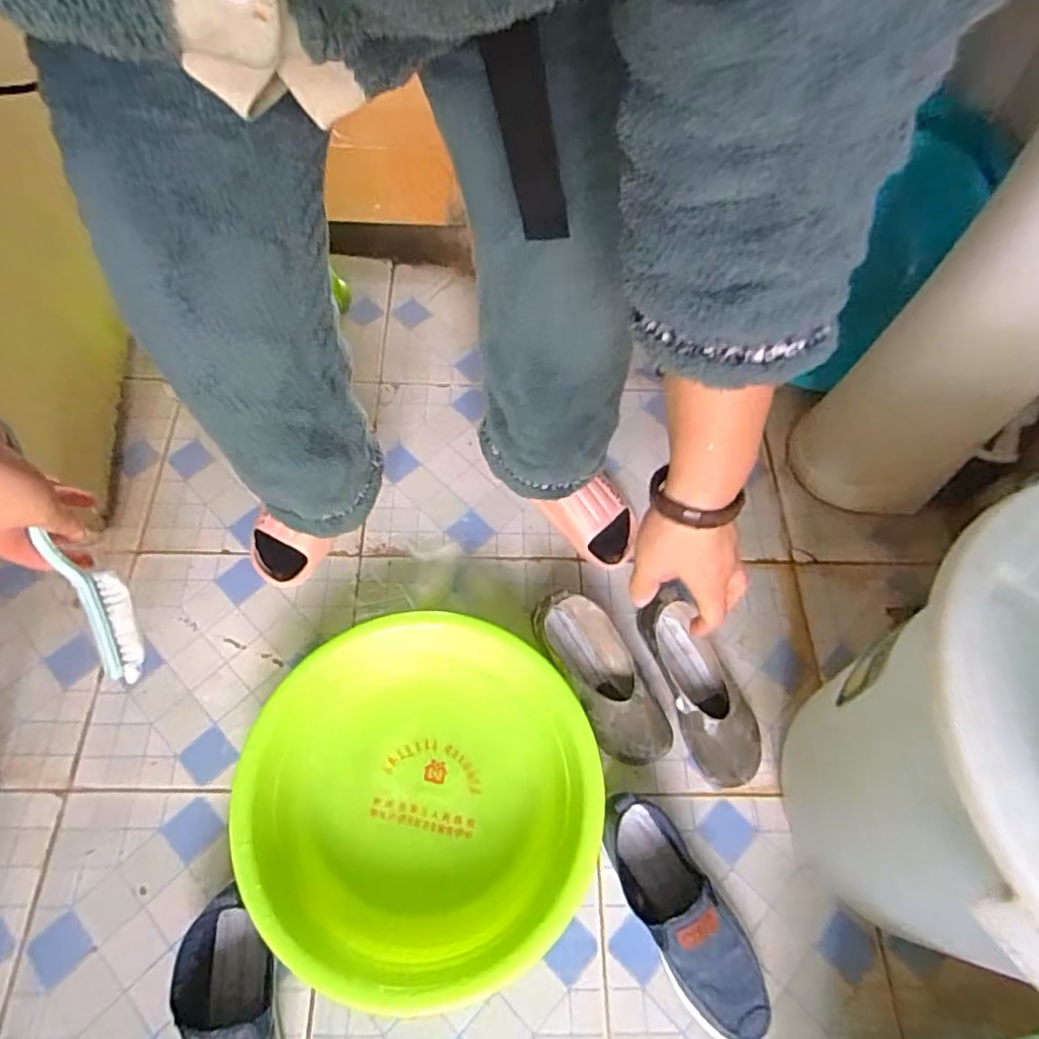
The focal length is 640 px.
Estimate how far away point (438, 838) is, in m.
0.63
